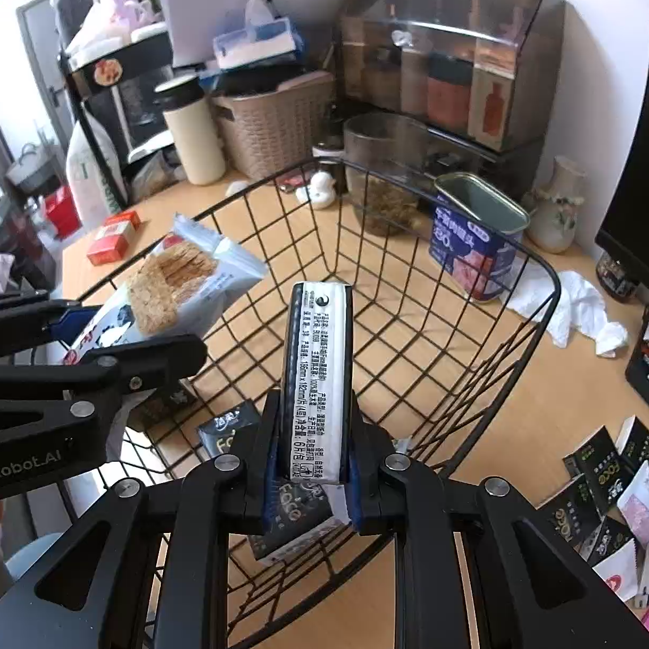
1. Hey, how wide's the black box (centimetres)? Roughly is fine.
2
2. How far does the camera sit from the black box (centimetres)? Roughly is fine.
9
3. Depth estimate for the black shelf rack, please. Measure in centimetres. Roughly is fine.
81
